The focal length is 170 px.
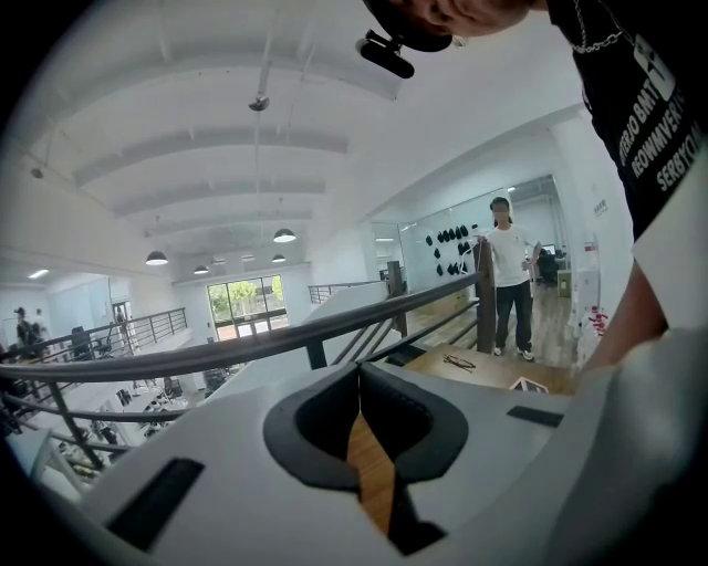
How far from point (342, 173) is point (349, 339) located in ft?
10.661

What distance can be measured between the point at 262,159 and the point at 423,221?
3.814 meters

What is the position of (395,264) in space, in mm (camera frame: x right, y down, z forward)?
(602, -256, 2486)

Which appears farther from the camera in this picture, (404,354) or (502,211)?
(404,354)

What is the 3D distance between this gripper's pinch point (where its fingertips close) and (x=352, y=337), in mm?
2212

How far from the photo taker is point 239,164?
2485mm

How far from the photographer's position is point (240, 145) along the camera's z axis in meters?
1.944

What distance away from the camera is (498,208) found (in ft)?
4.279

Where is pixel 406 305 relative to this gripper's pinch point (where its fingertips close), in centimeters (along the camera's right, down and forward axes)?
(23.3, 6.1, 66.0)

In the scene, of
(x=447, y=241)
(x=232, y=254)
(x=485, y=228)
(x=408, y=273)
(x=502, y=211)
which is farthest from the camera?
(x=232, y=254)

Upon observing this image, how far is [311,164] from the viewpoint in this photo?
3.127 metres

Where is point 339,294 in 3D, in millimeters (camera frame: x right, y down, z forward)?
(-221, 173, 2204)

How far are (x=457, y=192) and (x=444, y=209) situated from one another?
74.8cm

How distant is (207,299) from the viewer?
4873mm

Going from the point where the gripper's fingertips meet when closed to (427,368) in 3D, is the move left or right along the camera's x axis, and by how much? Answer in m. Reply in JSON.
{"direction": "right", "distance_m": 0.284}

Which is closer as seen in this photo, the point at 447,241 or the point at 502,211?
the point at 502,211

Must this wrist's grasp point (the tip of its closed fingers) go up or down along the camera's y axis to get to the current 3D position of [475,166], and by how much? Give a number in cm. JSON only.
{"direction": "up", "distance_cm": 160.8}

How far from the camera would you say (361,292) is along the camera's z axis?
2360 mm

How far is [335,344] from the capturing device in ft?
6.837

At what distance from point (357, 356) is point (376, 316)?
68.61 inches

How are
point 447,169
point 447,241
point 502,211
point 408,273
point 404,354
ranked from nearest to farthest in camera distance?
point 502,211, point 447,169, point 404,354, point 447,241, point 408,273

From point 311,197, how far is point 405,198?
3.071m

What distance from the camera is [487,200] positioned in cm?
249.3

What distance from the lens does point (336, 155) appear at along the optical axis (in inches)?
117.02

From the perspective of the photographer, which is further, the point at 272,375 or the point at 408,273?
the point at 408,273

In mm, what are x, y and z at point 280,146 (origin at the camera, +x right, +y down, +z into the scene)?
(-1272, -2291, 2232)

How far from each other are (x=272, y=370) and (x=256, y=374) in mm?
203
